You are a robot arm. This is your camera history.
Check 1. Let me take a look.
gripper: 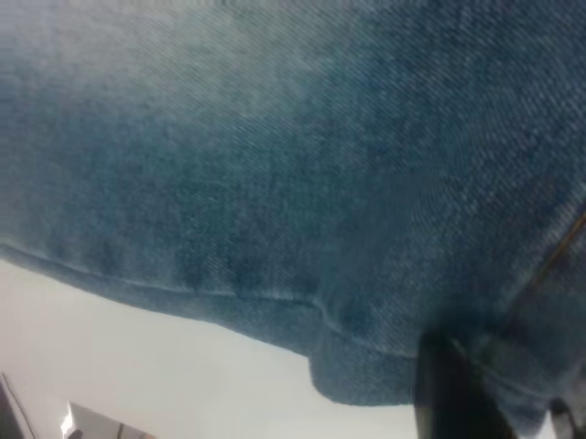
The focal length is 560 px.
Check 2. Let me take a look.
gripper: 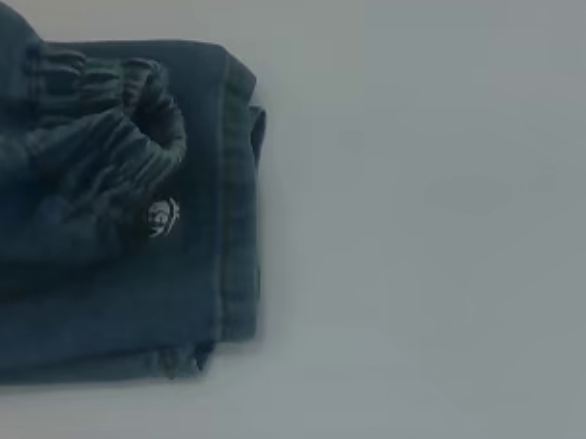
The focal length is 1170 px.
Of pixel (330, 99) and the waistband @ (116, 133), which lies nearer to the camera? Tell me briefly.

Going with the waistband @ (116, 133).

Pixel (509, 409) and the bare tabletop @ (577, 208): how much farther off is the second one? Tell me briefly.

Approximately 8.1 cm.

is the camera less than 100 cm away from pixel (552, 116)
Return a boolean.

True

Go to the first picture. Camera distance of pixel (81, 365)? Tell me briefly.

22.1 cm, roughly.

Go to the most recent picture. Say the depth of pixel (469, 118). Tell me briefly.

65.6 cm or so.

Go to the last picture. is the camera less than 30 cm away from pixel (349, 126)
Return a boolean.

False

